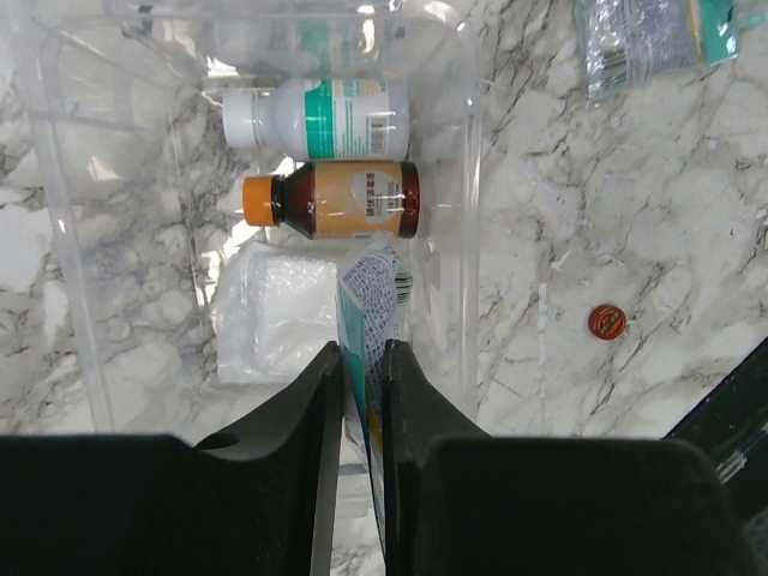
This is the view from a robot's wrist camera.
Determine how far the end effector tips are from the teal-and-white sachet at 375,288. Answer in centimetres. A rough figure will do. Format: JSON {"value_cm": 3}
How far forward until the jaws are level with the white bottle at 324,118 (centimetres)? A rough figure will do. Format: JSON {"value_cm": 15}
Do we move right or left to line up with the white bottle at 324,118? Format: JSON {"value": "left"}
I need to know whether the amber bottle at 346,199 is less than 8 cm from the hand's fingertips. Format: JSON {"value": false}
